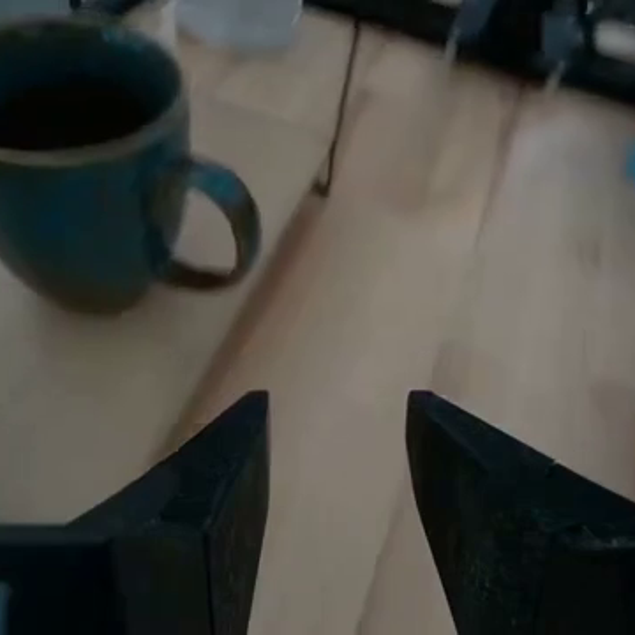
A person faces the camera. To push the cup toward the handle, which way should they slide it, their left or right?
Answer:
left
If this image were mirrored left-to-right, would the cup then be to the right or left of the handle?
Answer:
right
